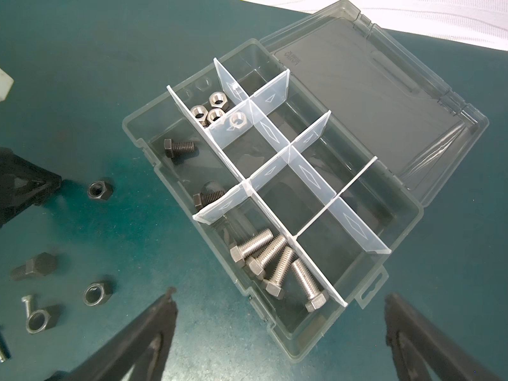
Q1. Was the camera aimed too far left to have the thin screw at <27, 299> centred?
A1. No.

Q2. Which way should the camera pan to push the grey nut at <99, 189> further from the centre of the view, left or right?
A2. Right.

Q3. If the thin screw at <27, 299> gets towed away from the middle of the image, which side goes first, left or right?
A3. Left.

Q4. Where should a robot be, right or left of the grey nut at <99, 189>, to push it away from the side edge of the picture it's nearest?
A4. Left.

